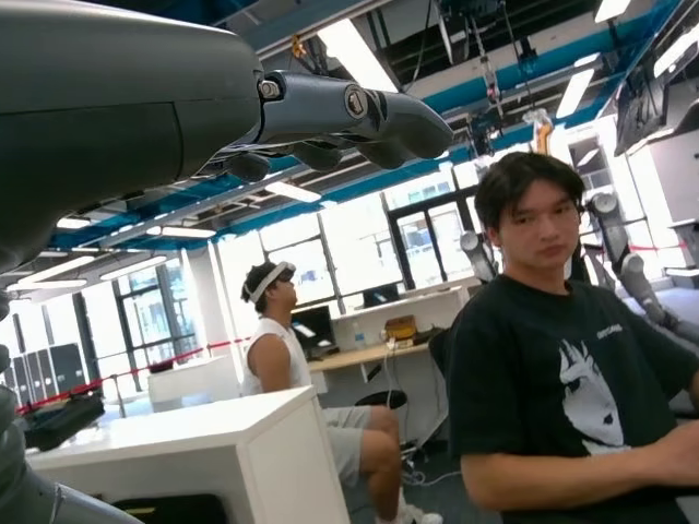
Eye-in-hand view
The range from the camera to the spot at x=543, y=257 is 83.5 cm.
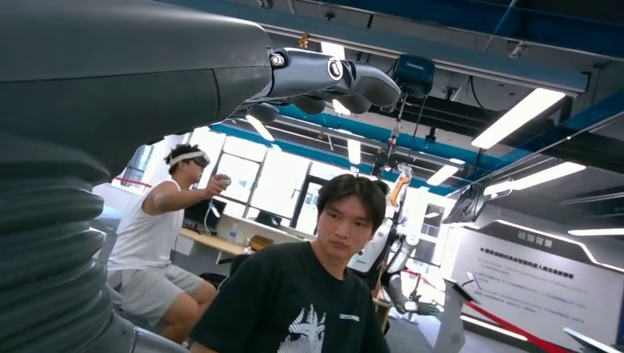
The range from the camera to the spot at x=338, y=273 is 78.7 cm.
